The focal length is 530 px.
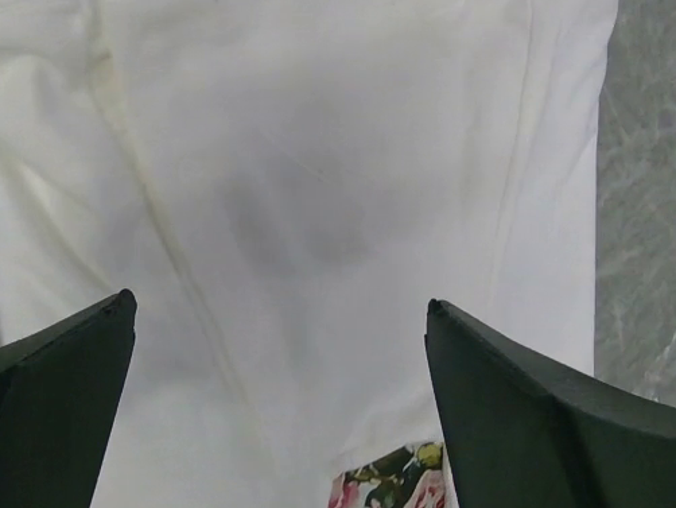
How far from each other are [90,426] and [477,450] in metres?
0.085

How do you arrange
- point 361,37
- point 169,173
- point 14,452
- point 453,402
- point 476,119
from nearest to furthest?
point 14,452, point 453,402, point 169,173, point 361,37, point 476,119

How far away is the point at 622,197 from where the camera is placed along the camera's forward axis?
30.2 centimetres

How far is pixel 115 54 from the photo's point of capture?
0.191 metres

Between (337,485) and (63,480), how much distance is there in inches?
6.62

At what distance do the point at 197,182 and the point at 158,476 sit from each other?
0.402 ft

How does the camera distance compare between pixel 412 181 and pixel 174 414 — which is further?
pixel 412 181

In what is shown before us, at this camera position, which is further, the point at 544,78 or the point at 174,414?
the point at 544,78

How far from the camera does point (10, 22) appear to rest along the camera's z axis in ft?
0.579

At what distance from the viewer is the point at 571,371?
0.320 feet

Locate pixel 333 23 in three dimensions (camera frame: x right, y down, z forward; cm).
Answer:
(-0.2, -9.9, 22.4)

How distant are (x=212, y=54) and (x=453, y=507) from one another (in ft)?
0.812

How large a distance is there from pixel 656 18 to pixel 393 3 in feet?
0.542

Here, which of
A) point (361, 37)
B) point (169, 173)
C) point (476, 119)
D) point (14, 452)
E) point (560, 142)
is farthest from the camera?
point (560, 142)

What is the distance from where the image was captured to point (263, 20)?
21.2 cm

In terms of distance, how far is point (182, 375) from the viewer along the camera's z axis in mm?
214

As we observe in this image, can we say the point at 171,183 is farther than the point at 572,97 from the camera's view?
No

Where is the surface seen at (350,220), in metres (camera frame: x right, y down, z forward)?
(0.005, -0.015, 0.237)

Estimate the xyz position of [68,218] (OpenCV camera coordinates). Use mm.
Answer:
(-102, -13, 191)

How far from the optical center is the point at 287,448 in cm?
23.6

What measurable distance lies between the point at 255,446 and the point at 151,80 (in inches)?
6.27

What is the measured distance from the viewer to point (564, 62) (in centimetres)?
27.6

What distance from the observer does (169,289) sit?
8.20 inches
